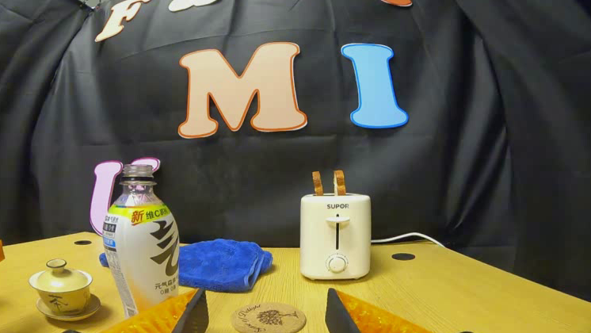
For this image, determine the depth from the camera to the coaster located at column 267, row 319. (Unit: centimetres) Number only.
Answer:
30.6
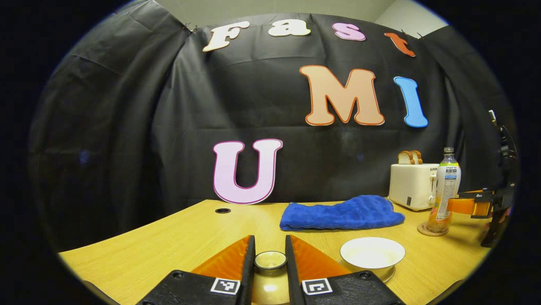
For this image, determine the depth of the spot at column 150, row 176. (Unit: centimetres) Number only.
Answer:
55.6
